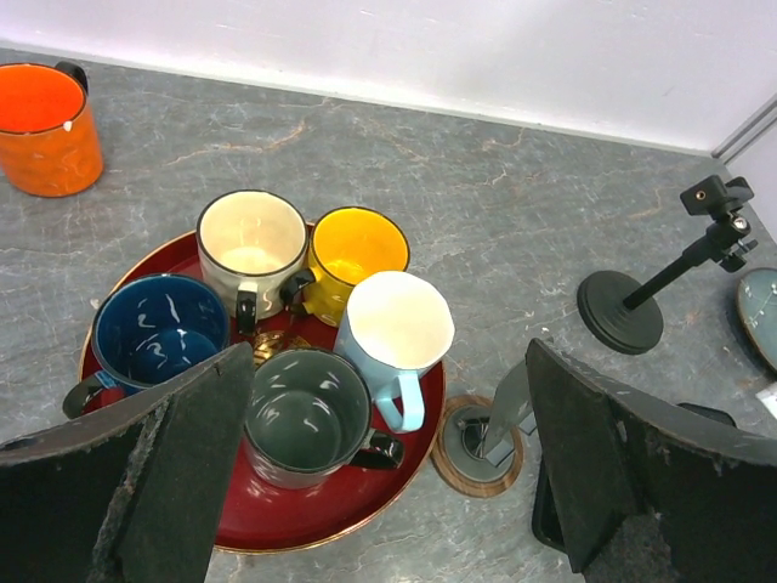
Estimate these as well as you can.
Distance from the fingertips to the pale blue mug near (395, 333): 20 cm.
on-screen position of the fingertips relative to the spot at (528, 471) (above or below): Above.
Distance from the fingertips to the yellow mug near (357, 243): 32 cm.
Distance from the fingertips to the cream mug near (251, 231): 31 cm.
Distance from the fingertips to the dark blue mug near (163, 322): 29 cm.
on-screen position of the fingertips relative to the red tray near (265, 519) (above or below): Above.
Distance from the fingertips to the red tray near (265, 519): 28 cm.
